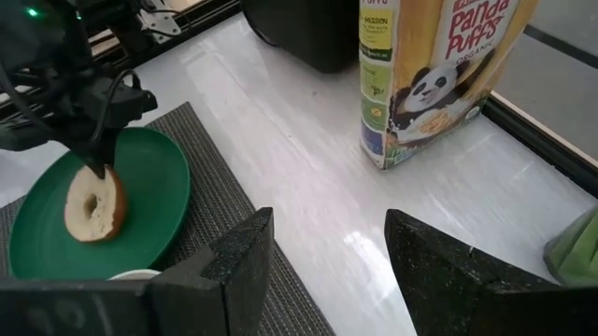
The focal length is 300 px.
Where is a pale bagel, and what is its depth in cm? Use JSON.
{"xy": [96, 199], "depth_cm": 41.3}
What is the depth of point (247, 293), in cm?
7.8
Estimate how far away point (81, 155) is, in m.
0.37
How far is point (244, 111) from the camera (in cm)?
50.2
